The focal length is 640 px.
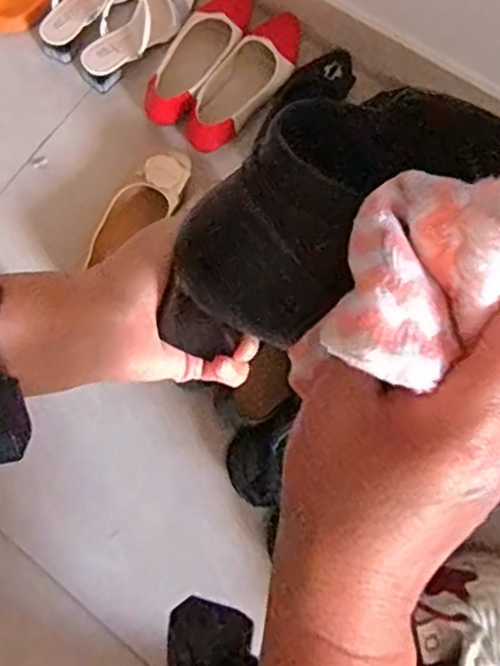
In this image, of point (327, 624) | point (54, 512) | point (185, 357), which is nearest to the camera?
point (327, 624)

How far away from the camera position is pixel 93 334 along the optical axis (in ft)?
1.093

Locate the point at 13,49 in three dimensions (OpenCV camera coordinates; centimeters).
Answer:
(-34.9, -41.5, 84.1)

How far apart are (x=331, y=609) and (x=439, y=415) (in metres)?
0.072

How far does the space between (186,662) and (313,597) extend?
0.307ft

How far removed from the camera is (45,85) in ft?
2.769

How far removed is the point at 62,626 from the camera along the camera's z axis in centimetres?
82.4

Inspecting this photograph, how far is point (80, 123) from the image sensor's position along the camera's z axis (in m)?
0.849

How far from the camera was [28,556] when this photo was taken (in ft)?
2.590

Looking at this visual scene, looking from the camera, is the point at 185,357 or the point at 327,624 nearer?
the point at 327,624

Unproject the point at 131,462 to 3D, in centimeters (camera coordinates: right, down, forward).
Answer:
(-14.5, 14.3, 80.0)

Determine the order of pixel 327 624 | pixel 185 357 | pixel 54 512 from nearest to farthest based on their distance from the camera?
1. pixel 327 624
2. pixel 185 357
3. pixel 54 512

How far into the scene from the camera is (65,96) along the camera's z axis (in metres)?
0.847

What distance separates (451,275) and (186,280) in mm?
146

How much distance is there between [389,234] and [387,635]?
0.435 ft

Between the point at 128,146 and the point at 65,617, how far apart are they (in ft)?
1.912

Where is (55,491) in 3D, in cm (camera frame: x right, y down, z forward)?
(-23.5, 18.0, 79.6)

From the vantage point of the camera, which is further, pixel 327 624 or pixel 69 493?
pixel 69 493

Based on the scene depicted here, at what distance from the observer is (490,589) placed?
2.630 ft

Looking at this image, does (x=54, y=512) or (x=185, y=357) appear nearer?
(x=185, y=357)

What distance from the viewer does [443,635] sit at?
75.6 cm

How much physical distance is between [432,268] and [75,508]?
26.05 inches

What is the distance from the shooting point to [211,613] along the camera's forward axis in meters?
0.314
